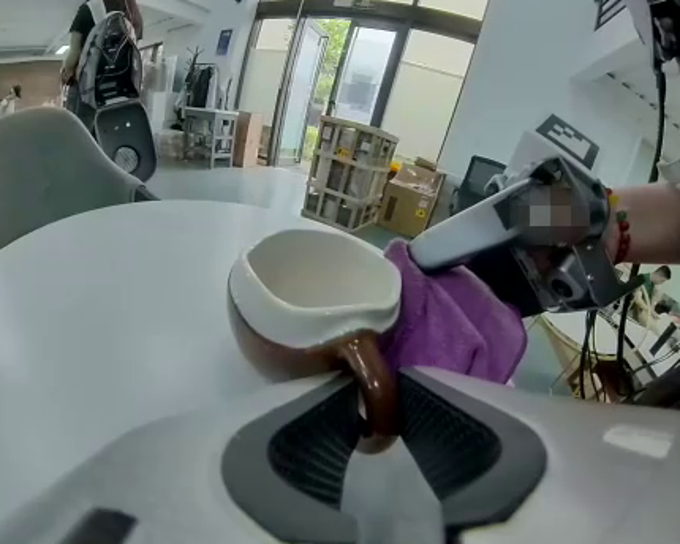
Q1. Give the range difference of the surface at x=437, y=94 relative to the surface at x=312, y=261.
A1. 2.53 meters

Q2. am i right that the surface at x=511, y=192 is further from camera than the surface at x=385, y=209
(Y/N)
A2. N

Q3. Where in the image do you see the cloth, and how far from the camera (in meters)?
A3. x=457, y=317, 0.13 meters

